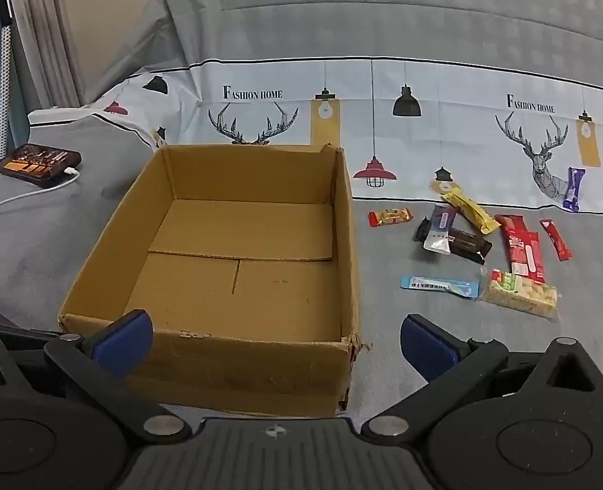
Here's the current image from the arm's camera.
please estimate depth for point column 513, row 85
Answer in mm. 672
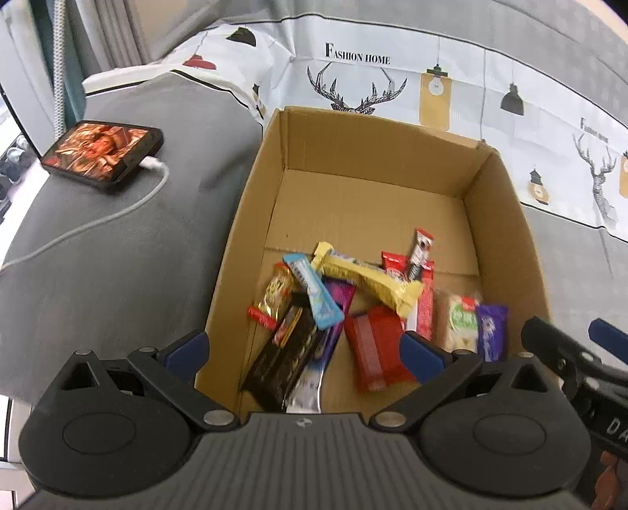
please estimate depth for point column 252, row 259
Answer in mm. 279
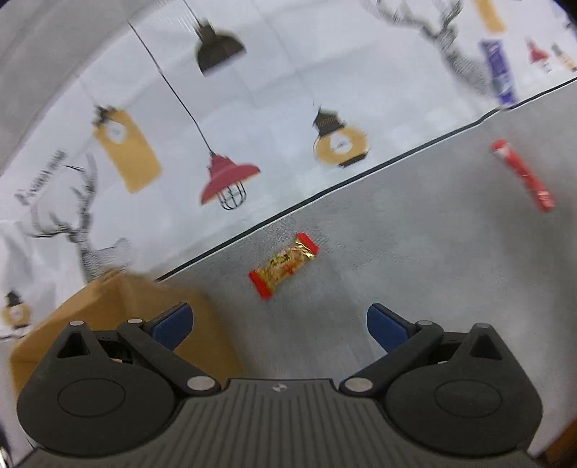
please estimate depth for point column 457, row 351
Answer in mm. 66
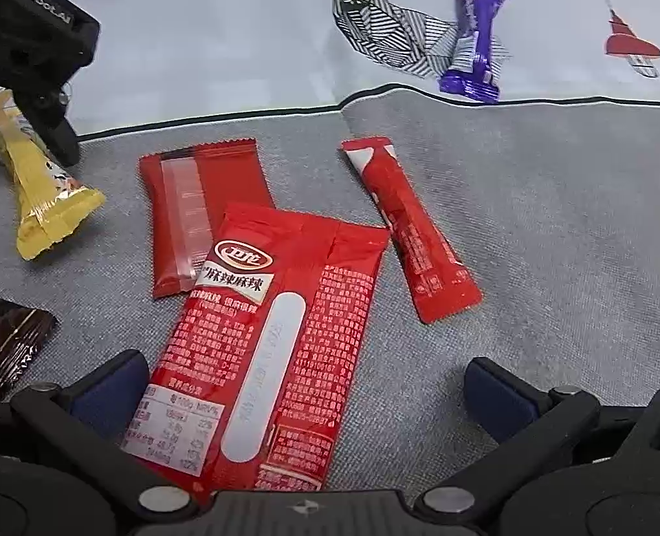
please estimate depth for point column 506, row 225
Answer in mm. 197
